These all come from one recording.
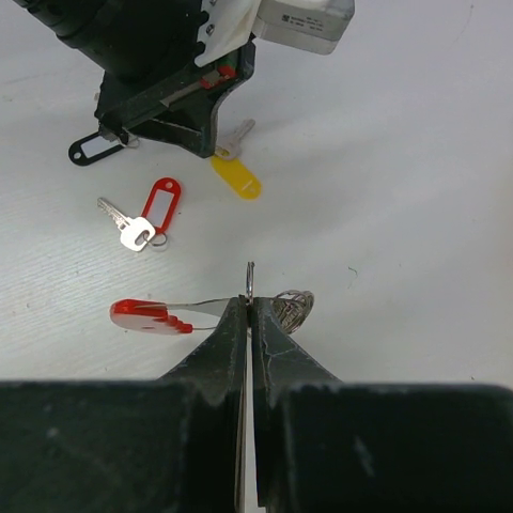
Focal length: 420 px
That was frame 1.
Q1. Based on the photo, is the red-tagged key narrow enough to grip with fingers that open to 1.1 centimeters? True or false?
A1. false

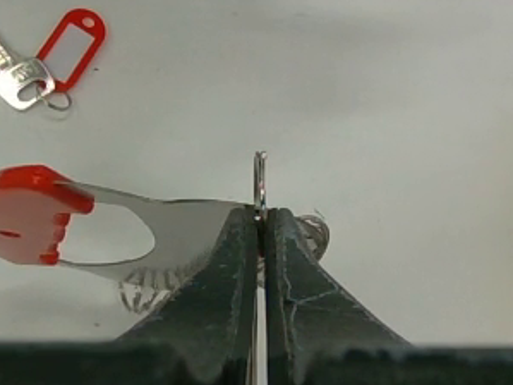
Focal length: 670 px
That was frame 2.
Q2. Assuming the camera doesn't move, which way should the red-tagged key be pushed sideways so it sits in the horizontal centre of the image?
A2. right

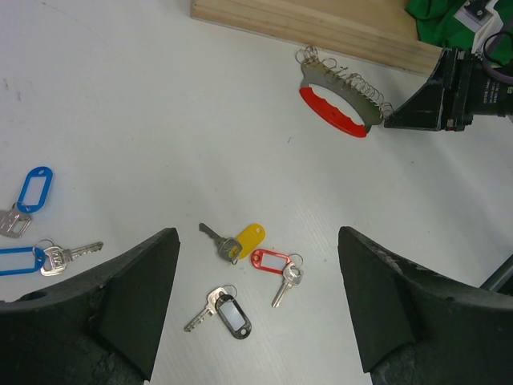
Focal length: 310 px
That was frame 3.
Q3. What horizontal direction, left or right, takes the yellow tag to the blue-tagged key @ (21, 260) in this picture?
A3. left

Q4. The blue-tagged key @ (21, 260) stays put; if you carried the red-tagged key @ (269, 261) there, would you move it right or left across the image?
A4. left

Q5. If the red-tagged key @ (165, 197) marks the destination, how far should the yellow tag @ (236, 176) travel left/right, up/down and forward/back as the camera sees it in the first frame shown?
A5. 5.5 centimeters to the left, 1.9 centimeters down, 1.5 centimeters back

